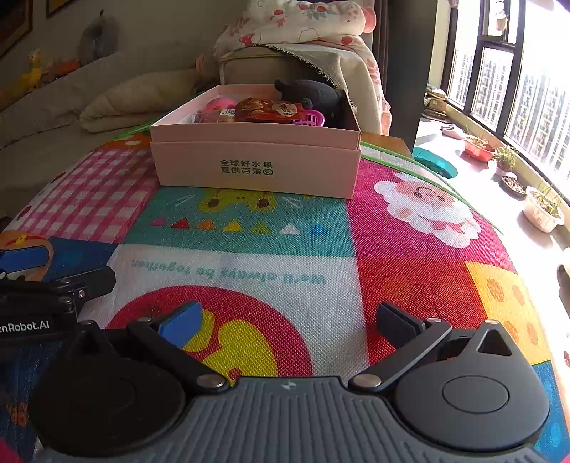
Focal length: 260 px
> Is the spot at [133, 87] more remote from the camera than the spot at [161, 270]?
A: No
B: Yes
B: Yes
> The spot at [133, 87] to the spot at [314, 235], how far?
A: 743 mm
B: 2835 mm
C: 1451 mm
A: 743 mm
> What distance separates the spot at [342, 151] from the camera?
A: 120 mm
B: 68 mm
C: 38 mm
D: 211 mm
D: 211 mm
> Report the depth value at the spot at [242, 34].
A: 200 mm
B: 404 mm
B: 404 mm
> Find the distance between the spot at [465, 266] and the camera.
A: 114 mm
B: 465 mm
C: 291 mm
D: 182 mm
D: 182 mm
